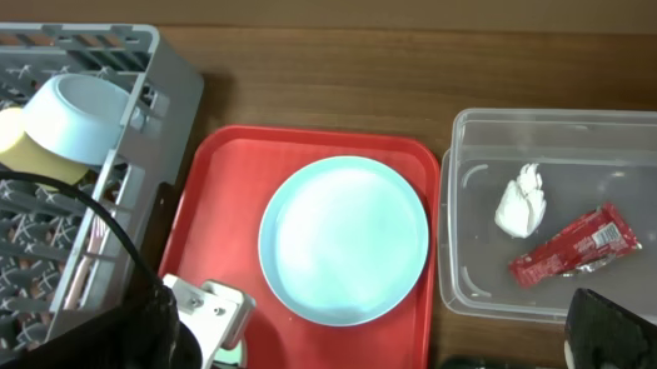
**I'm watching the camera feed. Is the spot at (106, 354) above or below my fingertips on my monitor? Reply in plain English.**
In the photo, the spot at (106, 354) is below the fingertips.

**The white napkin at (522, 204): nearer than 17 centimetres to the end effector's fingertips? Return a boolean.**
false

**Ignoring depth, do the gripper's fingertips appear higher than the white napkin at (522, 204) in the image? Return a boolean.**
False.

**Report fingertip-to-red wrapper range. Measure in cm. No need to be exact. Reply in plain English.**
The separation between the fingertips and the red wrapper measures 38 centimetres.

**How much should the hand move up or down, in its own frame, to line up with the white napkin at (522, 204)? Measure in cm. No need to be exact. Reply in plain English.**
The gripper's vertical error to the white napkin at (522, 204), expressed in its own frame, is 15 centimetres down.

